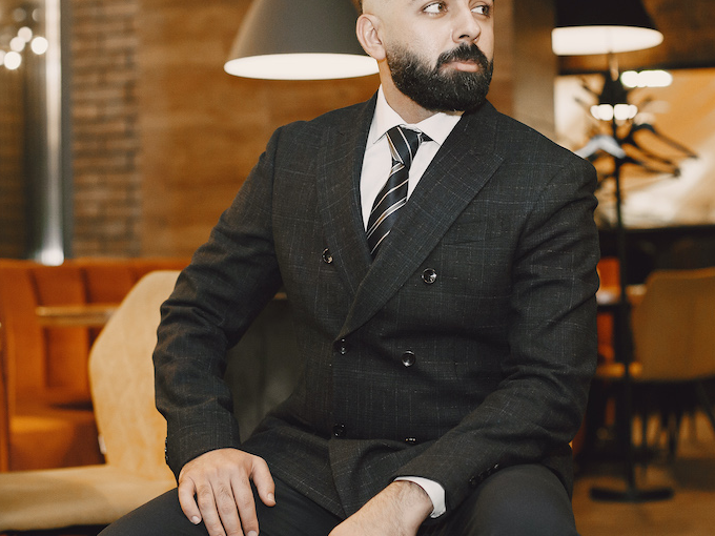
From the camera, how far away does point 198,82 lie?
226 inches

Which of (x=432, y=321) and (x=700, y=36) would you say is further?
(x=700, y=36)

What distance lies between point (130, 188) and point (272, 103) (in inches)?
37.2

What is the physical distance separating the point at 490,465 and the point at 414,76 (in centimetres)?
58

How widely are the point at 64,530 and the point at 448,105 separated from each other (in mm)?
1040

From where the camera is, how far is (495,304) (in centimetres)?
157

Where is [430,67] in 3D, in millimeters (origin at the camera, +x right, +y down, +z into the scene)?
(107, -294, 1646)

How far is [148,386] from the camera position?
7.10ft

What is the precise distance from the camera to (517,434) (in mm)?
1457

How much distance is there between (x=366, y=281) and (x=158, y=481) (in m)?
0.86

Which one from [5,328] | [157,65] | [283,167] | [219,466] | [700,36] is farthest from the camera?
[700,36]

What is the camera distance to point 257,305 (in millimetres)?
1790

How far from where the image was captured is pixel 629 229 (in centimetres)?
963

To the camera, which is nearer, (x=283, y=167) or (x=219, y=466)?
(x=219, y=466)

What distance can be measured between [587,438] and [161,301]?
3719 millimetres

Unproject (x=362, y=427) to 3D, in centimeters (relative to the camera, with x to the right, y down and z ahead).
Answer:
(1, 22, 159)

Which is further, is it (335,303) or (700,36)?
(700,36)

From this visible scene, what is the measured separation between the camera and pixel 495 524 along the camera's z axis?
1328 mm

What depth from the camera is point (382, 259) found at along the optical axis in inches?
61.3

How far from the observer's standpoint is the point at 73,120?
6.01m

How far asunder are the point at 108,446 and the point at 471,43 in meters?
1.20

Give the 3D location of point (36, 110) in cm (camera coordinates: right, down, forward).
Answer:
(-179, -87, 618)

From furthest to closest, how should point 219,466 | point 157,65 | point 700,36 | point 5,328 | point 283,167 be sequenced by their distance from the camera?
point 700,36 → point 157,65 → point 5,328 → point 283,167 → point 219,466
